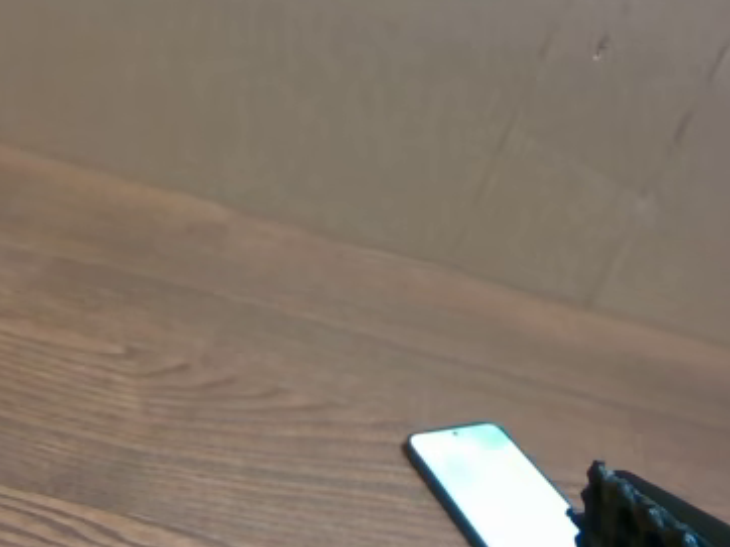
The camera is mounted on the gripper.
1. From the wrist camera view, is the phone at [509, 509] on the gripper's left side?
nope
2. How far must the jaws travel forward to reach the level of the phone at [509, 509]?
around 190 mm
